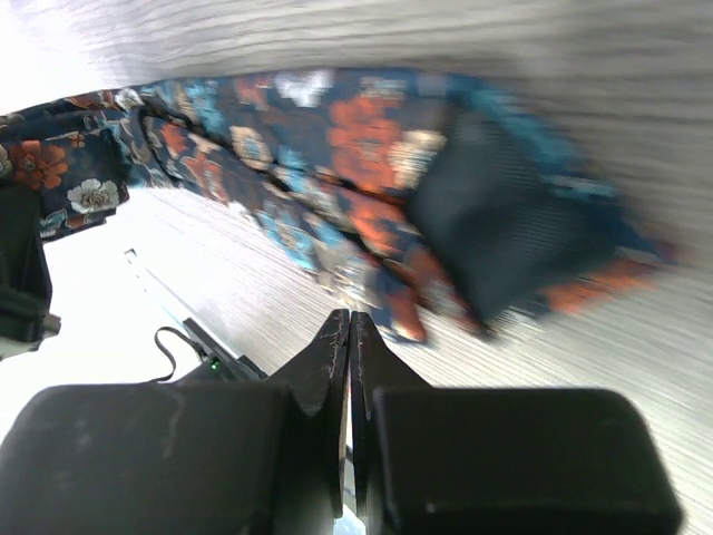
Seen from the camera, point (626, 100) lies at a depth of 8.0 cm.
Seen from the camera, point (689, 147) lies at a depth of 7.7 cm.
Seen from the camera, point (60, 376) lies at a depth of 66.7 cm.
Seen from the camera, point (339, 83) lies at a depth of 12.5 cm.
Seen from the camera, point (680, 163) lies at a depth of 7.9 cm.
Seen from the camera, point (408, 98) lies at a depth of 10.8 cm.
